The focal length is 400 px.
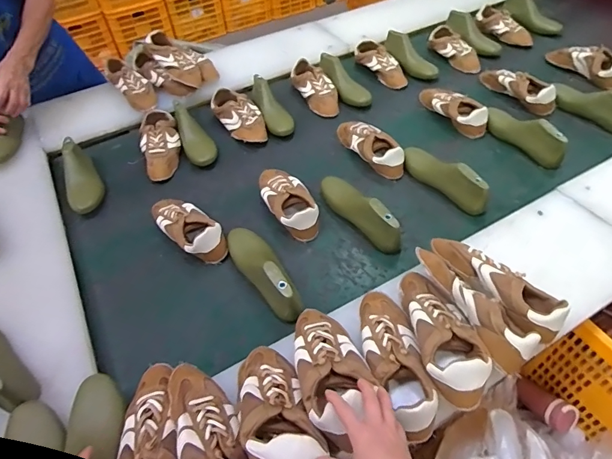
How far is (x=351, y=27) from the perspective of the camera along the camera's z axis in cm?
154.8

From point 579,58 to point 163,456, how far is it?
153.0 cm

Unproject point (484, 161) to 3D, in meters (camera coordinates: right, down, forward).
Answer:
(0.472, -0.178, 1.062)

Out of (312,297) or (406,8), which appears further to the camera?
(406,8)

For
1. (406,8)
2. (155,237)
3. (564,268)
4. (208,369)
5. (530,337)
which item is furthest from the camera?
(406,8)

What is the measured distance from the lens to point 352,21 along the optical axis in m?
1.570

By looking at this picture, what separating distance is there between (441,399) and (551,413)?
0.519 m

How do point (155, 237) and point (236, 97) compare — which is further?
point (236, 97)

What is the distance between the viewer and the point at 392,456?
1.391ft

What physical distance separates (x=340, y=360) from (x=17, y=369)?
1.711 feet

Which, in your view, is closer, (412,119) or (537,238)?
(537,238)

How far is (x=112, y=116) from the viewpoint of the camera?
3.860ft

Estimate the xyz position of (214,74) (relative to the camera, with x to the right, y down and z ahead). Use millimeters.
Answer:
(-289, -489, 1279)

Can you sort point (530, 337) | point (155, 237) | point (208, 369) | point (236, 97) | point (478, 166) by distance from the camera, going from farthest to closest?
point (236, 97) → point (478, 166) → point (155, 237) → point (208, 369) → point (530, 337)

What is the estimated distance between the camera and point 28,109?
3.681ft

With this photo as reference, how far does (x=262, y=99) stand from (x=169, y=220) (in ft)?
1.660

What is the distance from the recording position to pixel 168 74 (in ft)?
3.926

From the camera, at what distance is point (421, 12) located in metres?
1.644

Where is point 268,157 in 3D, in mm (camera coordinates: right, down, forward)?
(-104, -198, 1106)

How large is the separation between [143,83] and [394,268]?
93.2 cm

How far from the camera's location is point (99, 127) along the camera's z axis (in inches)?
45.62

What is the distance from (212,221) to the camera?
0.887 metres

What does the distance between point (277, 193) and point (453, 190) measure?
412 millimetres
